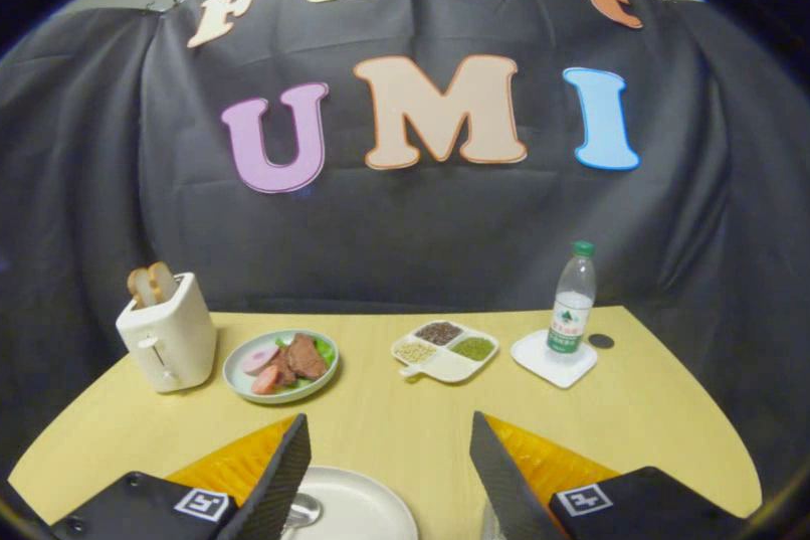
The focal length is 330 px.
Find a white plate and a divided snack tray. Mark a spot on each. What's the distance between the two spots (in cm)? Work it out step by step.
White plate: pixel (238, 378), depth ≈ 52.1 cm
Divided snack tray: pixel (439, 363), depth ≈ 53.5 cm
Offset in the image plane ≈ 35.3 cm
Depth offset = 53.5 − 52.1 = 1.4 cm
Straight-line distance = √(offset in the image plane² + depth offset²) = √(35.3² + 1.4²) = 35.3 cm
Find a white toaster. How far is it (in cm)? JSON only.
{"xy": [167, 328], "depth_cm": 43.7}
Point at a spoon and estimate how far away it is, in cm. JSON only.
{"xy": [305, 509], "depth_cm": 27.5}
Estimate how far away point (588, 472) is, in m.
0.081
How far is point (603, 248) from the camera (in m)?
0.662
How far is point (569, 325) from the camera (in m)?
0.462
